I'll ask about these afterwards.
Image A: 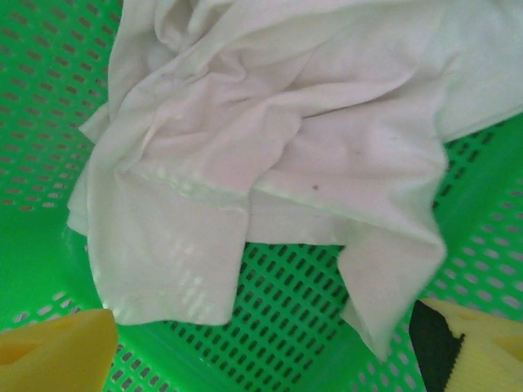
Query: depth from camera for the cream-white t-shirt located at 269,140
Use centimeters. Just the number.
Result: 14.5
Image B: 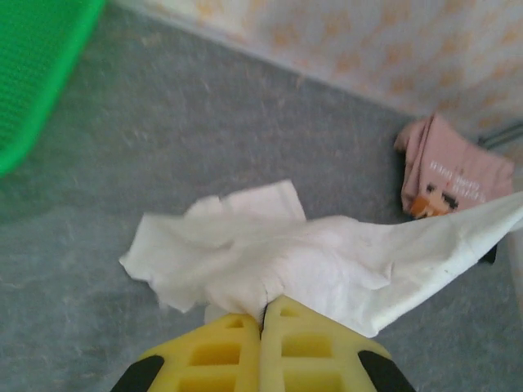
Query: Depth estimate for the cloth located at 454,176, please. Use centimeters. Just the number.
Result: 61.9
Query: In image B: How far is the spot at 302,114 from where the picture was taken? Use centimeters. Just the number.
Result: 59.1
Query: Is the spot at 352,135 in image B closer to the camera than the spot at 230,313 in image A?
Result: No
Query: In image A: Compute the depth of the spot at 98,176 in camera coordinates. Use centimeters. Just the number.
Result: 16.3
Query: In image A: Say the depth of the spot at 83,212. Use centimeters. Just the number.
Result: 18.3
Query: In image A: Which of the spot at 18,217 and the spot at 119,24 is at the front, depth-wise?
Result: spot at 119,24
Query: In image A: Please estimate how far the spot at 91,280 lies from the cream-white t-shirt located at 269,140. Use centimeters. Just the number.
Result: 15.5
